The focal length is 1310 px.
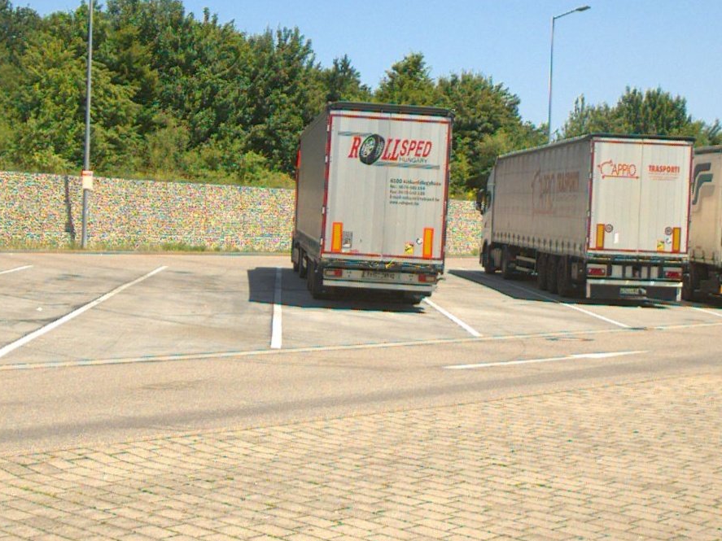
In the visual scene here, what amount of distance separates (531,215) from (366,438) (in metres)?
30.7

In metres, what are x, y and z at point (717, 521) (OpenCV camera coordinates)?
(1.92, 1.29, 7.19)

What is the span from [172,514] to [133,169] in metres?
47.1

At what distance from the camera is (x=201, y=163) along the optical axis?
5575cm

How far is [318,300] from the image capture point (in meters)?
28.8

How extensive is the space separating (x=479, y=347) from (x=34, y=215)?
3033cm

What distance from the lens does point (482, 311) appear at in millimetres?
27906

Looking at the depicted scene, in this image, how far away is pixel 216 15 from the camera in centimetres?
6119

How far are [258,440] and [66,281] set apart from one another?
73.2 feet

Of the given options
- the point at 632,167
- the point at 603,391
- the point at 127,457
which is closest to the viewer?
the point at 127,457

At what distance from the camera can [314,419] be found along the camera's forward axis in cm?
1000

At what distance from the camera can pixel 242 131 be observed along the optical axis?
58.5 m

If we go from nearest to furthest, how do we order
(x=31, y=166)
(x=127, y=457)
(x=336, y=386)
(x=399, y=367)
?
(x=127, y=457), (x=336, y=386), (x=399, y=367), (x=31, y=166)

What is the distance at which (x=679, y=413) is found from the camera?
11298mm

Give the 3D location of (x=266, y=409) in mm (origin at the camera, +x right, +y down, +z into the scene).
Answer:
(-839, 1171, 11621)

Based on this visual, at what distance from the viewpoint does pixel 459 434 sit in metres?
9.63

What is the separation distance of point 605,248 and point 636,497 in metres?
25.2

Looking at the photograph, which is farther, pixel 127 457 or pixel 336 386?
pixel 336 386

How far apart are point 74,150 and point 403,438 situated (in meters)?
43.2

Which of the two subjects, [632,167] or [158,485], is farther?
[632,167]

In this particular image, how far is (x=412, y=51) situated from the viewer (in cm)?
7047

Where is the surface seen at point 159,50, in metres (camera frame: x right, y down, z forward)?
(-8.72, -9.13, 56.66)

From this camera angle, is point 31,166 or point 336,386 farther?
point 31,166
